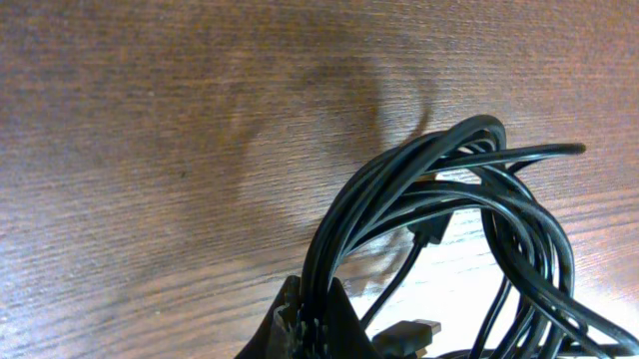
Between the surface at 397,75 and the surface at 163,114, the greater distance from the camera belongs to the surface at 397,75.
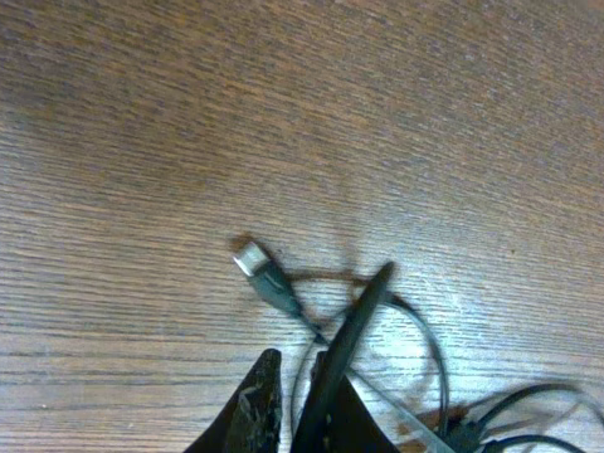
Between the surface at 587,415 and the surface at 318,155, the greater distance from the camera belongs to the surface at 587,415.
